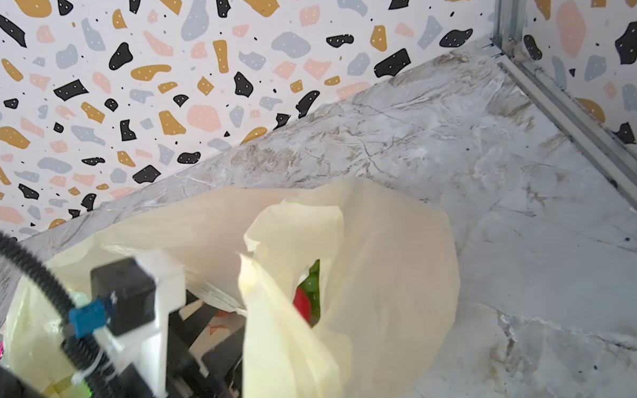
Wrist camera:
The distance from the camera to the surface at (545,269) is 376 mm.
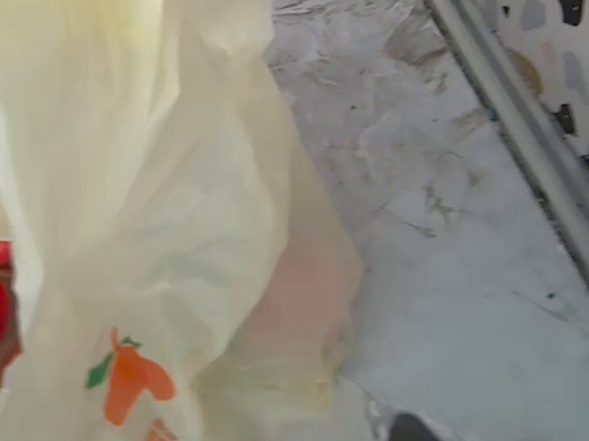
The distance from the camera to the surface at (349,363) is 411 mm.
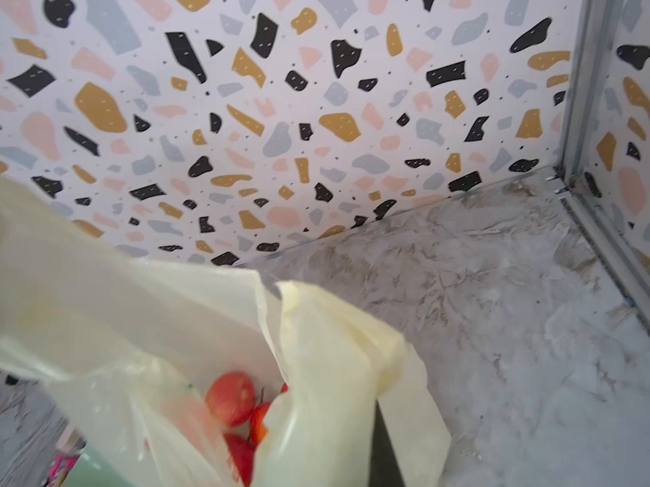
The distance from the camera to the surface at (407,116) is 447 mm.
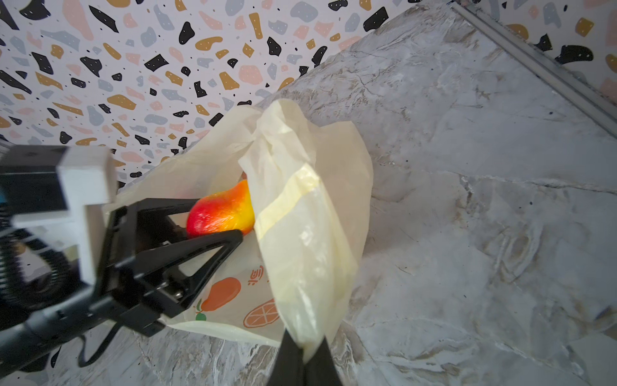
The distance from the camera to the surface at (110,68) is 518 mm.
